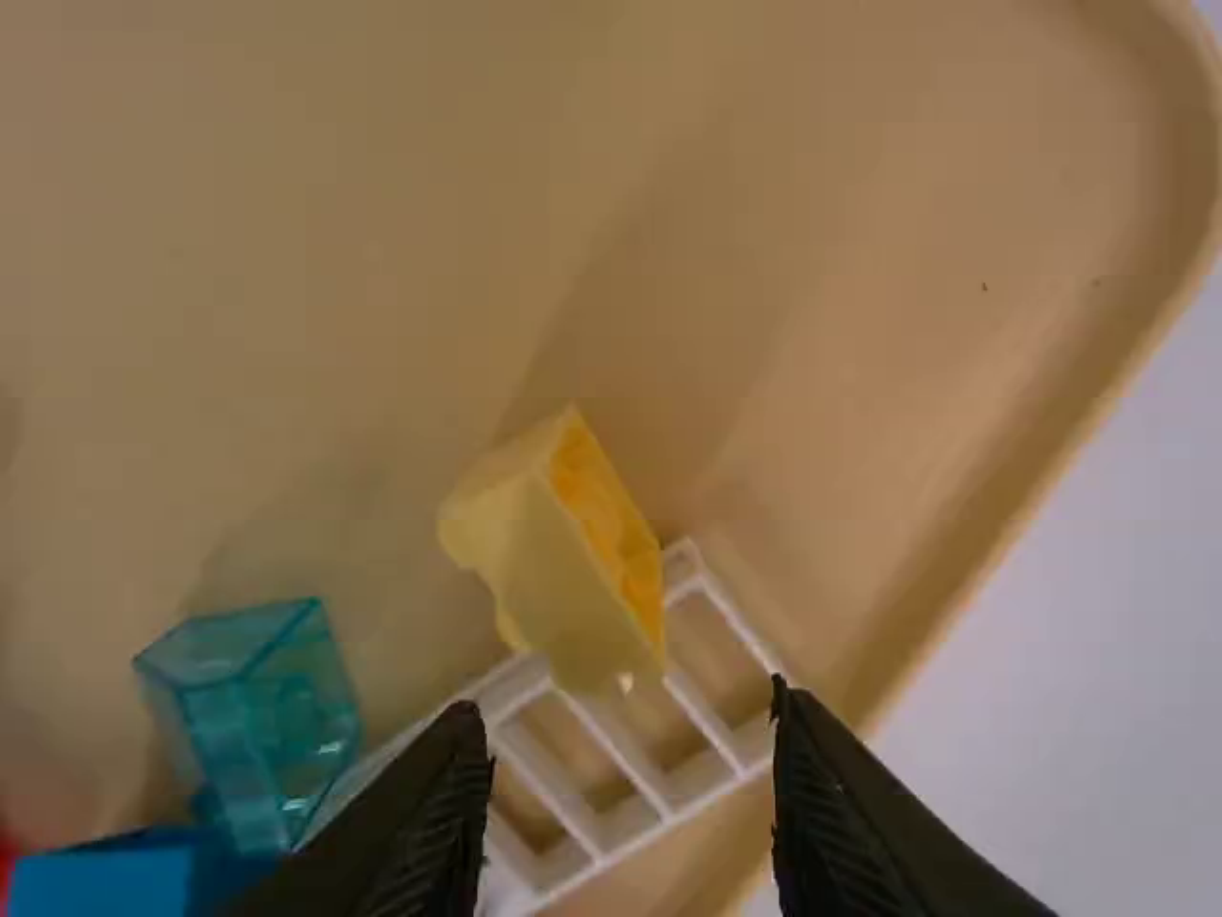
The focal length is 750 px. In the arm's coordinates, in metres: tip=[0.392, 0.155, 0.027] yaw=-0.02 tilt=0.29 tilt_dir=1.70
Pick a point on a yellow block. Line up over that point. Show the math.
Yellow block: pixel (556, 545)
Where the gripper would land: (641, 612)
Offset right in the image ≈ -0.009 m
Offset up in the image ≈ 0.026 m
Image right, in the arm's axes = (cos(yaw), sin(yaw)) = (cos(-0.02), sin(-0.02)) = (1.000, -0.020)
Image up, in the arm's axes = (-sin(yaw), cos(yaw)) = (0.020, 1.000)
Move = offset right × image right + offset up × image up = -0.009 × (1.000, -0.020) + 0.026 × (0.020, 1.000) = (-0.008, 0.026) m
Goal = tip + move = (0.392, 0.155) + (-0.008, 0.026) = (0.384, 0.181) m
Length of the move = √((-0.008)² + 0.026²) = 0.027 m
Lined up before the move (within 0.02 m)? 0.027 ≥ 0.02, so no
